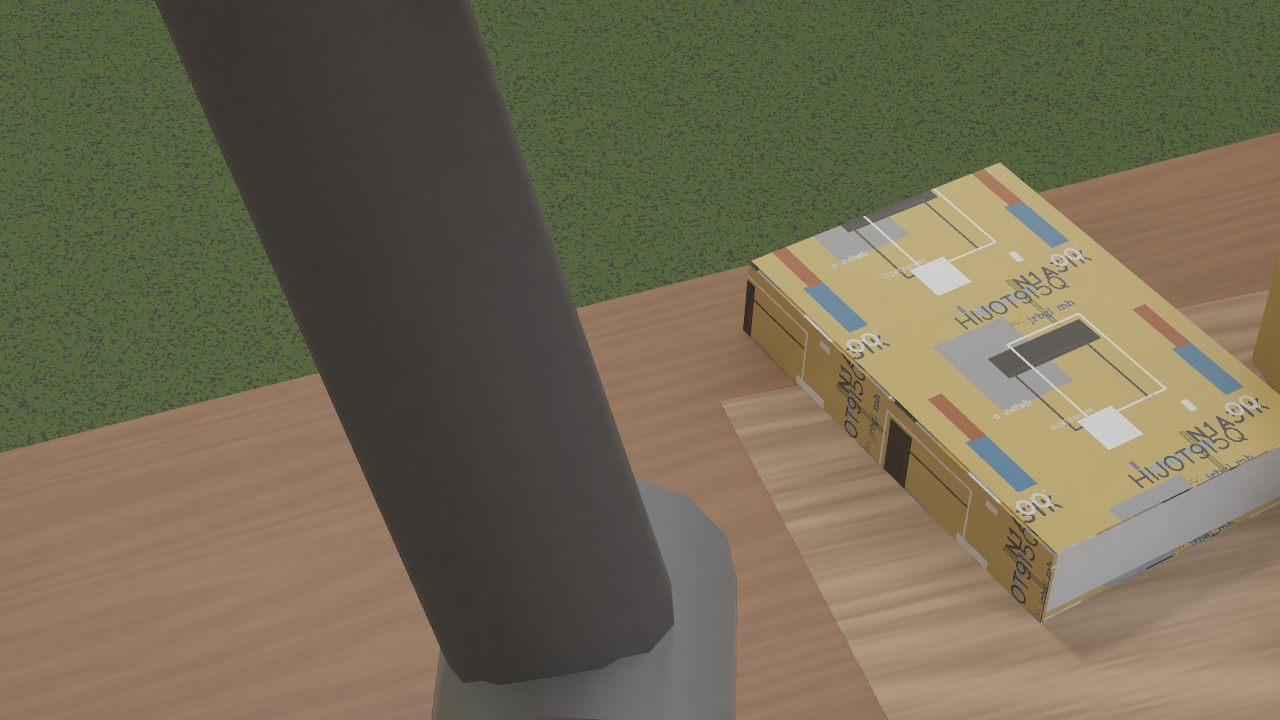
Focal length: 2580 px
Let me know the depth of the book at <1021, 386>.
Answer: Approx. 0.94 meters.
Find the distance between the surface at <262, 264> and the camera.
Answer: Approx. 2.49 meters.
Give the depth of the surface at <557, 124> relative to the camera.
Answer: Approx. 2.68 meters.
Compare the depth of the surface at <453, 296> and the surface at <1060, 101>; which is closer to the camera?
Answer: The surface at <453, 296>.
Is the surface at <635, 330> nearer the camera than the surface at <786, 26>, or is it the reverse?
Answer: The surface at <635, 330>.
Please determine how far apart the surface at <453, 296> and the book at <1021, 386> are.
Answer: Approx. 0.38 meters.
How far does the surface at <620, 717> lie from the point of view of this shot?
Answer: Approx. 0.69 meters.
